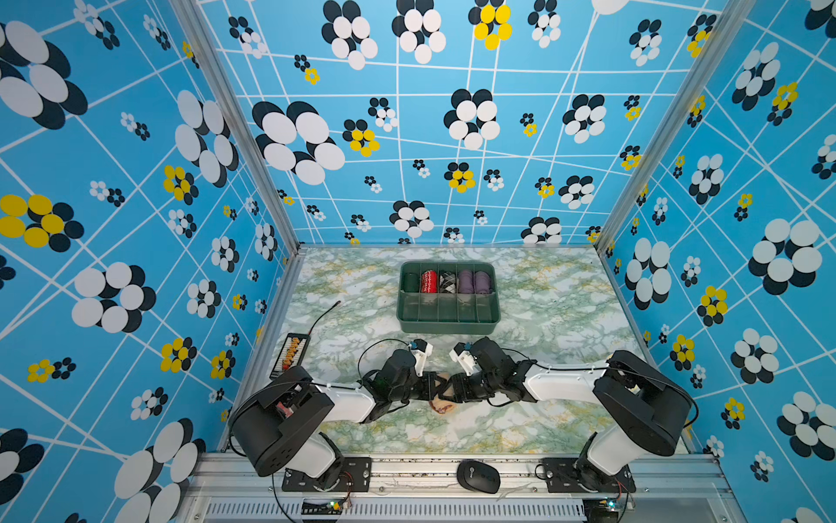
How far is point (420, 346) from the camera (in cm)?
82.8
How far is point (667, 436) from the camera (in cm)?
43.5
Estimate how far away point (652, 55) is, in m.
0.778
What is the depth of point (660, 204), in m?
0.949
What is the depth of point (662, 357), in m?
0.945
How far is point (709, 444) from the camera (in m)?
0.785
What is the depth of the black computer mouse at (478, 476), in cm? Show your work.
Edge pixels: (456, 476), (500, 476)
Real size ≈ 10.0 cm
Size in the image = 500 - 456 = 44 px
Focal length ≈ 320 px
Depth = focal length * real size / size in the image = 320 * 10.0 / 44 = 72.7 cm
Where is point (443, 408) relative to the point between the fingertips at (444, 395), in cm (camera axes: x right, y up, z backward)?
-0.4, -2.2, 2.7
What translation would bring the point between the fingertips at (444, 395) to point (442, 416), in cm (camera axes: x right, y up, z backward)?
-0.7, -4.7, 1.6
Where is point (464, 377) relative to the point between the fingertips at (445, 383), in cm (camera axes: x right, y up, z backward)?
4.3, 4.1, 7.7
